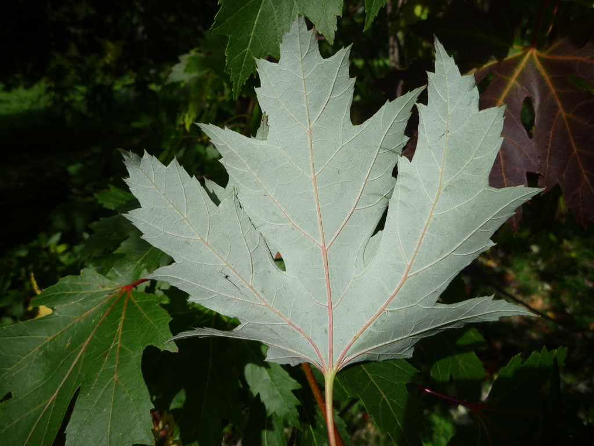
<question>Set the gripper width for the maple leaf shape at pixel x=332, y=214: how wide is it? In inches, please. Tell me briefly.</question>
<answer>Something like 5.2 inches.</answer>
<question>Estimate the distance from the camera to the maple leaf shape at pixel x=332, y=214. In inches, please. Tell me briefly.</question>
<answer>About 6.2 inches from the camera.</answer>
